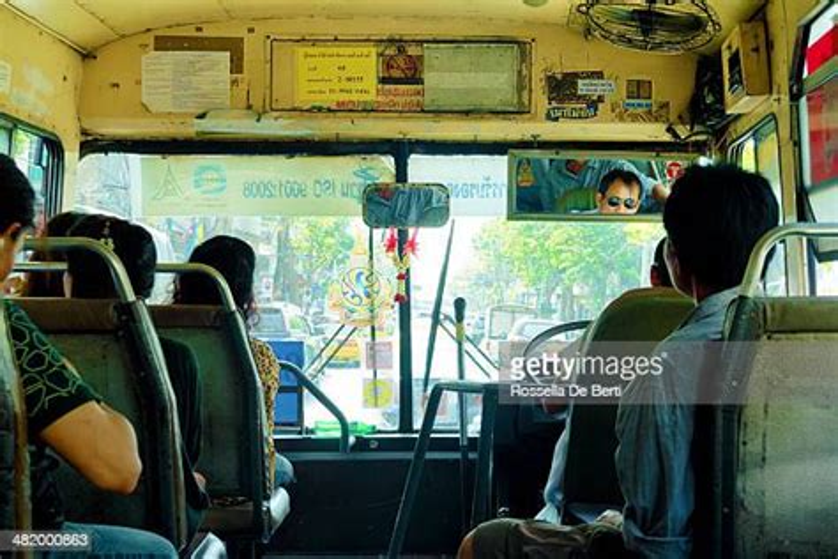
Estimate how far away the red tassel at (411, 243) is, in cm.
372.4
